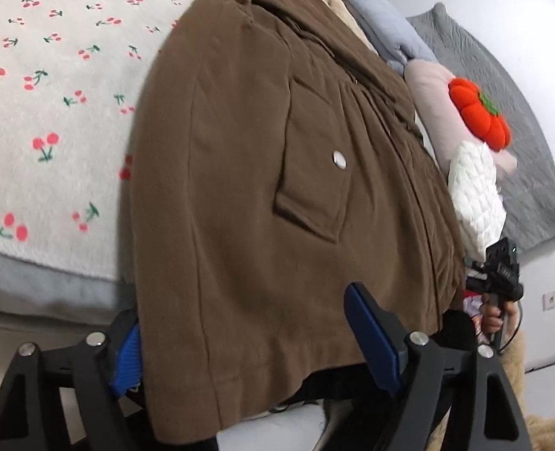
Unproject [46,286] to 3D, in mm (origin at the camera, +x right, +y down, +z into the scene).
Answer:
(-89, 24, 70)

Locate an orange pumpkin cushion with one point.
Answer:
[482, 113]

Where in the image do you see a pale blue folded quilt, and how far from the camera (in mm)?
(387, 28), 930 mm

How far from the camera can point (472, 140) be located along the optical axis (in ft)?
2.43

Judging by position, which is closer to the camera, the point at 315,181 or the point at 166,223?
the point at 166,223

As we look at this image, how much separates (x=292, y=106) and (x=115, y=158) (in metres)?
0.14

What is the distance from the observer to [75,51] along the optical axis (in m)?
0.10

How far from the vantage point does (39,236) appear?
70 millimetres

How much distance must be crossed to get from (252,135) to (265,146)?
0.01 meters

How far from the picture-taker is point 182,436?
0.07 metres

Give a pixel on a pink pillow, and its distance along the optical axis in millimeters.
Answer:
(434,88), 810 millimeters

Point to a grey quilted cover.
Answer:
[515,126]

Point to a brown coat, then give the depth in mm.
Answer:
[250, 186], 147 mm

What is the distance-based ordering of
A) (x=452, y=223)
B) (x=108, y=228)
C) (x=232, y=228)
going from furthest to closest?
(x=452, y=223) > (x=232, y=228) > (x=108, y=228)

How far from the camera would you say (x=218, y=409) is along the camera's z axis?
0.09 metres

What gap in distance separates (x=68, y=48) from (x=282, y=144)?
0.526 feet

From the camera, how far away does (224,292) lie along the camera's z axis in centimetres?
11.9

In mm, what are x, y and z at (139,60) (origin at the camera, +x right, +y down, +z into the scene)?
(-84, -104, 124)

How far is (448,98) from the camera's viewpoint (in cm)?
78.7

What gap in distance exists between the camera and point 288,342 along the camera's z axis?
5.33 inches

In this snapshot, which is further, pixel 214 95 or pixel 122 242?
pixel 214 95

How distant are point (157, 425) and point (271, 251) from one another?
4.13 inches
